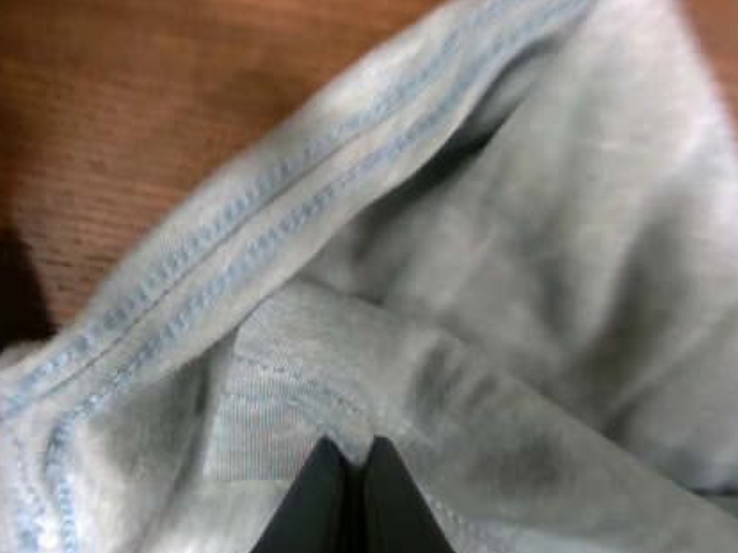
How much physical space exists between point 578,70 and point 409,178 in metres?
0.040

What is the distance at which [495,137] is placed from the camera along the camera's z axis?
11.1cm

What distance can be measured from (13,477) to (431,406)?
7.1cm

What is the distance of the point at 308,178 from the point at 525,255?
4.7cm

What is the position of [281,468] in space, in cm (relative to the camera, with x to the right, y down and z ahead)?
(-1.6, 3.6, 10.8)

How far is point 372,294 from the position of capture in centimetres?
11.1

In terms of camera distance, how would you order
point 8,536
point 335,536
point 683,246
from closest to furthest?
point 335,536 < point 8,536 < point 683,246

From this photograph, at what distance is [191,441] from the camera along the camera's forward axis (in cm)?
10.3

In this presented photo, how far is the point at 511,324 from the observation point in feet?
0.386

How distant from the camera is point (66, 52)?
9.5 cm

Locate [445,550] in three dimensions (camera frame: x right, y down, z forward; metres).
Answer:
(0.008, 0.029, 0.061)

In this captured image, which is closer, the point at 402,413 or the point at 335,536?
the point at 335,536

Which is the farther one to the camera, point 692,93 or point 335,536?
point 692,93

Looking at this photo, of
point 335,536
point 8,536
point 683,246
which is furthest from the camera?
point 683,246

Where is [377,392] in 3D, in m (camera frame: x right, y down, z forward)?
(0.002, 0.021, 0.108)

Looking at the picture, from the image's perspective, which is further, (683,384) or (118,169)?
(683,384)

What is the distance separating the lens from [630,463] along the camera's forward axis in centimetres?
12.1

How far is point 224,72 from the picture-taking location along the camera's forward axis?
0.102 meters

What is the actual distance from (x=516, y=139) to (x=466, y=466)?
64mm

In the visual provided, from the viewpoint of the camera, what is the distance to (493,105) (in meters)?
0.109

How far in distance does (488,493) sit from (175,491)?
0.059m

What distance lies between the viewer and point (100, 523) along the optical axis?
95 millimetres
